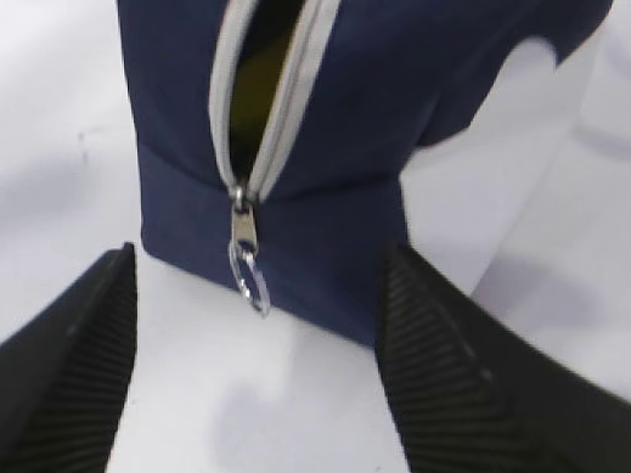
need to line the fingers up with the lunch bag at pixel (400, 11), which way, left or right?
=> Right.
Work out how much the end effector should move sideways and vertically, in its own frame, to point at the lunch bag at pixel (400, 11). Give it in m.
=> Right by 0.038 metres and up by 0.045 metres.
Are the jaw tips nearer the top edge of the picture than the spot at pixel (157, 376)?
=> Yes.
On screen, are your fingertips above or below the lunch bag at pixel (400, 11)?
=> Below.
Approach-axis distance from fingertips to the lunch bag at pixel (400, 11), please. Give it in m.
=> 0.050 metres.
